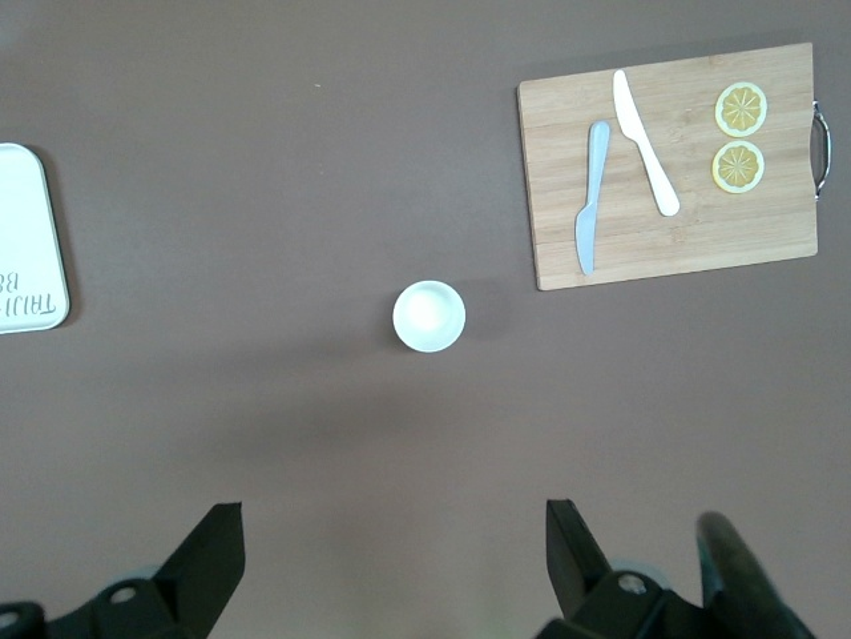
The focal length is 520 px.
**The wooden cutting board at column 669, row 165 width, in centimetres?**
33.5 cm

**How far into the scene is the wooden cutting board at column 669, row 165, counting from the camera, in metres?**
0.595 m

